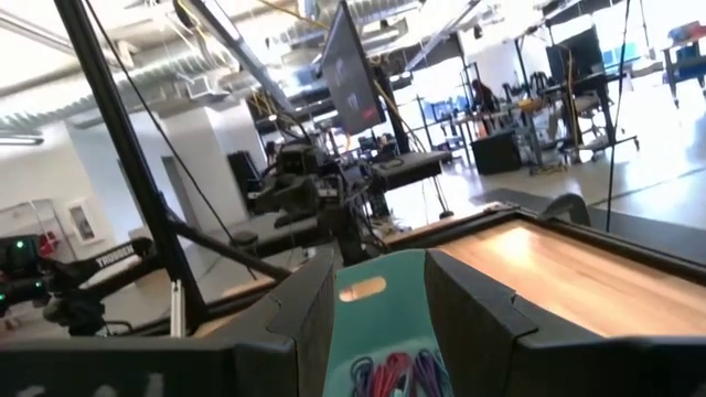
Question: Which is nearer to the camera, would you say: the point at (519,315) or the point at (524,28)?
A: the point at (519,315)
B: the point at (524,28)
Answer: A

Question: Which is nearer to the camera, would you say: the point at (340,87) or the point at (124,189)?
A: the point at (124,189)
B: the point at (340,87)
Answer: B

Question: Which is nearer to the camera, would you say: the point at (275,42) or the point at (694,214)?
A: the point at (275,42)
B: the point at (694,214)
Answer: B

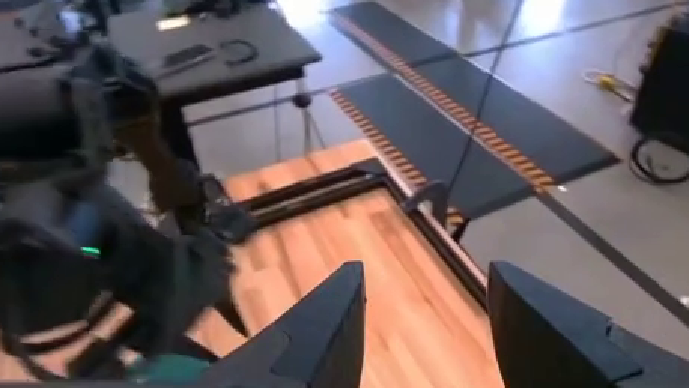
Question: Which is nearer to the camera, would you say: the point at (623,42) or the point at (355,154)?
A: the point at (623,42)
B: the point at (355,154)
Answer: B

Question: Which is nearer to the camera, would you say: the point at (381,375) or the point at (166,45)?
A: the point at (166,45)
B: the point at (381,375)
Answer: B

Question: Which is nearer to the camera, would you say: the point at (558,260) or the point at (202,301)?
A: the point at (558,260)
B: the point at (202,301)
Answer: B

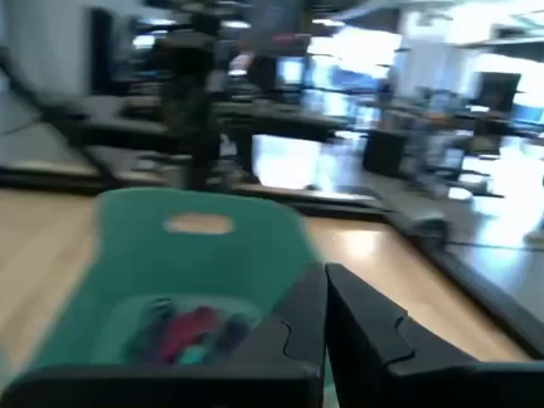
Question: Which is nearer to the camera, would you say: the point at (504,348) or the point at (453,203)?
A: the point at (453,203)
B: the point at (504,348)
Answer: B

